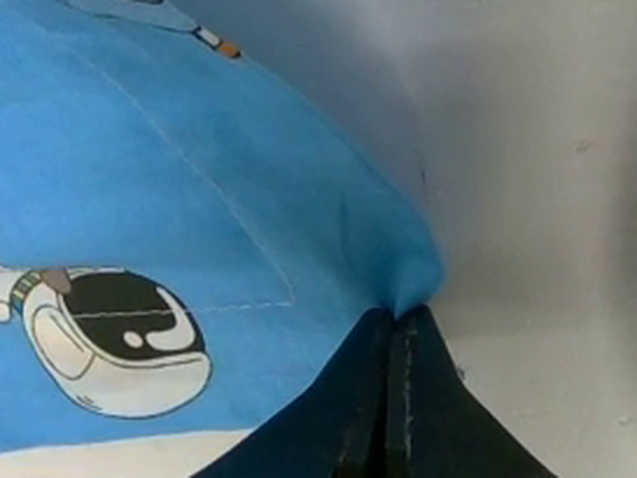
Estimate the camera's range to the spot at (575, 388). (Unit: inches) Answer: Around 5.8 inches
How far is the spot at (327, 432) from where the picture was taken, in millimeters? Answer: Around 94 millimeters
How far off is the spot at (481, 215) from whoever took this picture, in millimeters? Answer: Around 133 millimeters
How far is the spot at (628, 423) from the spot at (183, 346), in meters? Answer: Around 0.077 meters
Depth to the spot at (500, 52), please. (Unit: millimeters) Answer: Around 118 millimeters
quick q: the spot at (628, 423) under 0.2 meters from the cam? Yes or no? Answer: Yes
